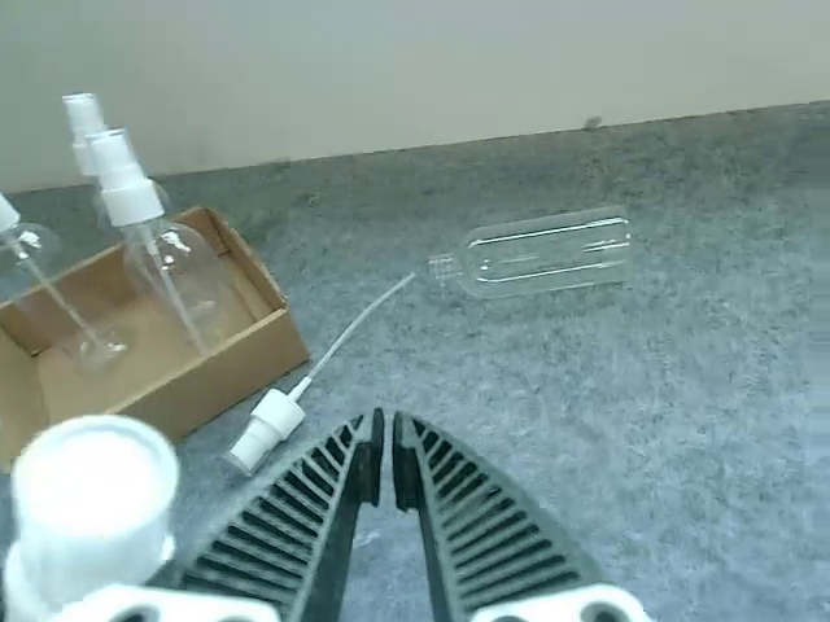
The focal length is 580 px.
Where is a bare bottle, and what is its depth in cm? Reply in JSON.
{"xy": [545, 253], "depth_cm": 36.0}
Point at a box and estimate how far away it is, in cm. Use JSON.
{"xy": [196, 376], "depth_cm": 30.0}
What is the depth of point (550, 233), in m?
0.372
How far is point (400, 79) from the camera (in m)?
0.446
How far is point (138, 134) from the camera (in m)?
0.517
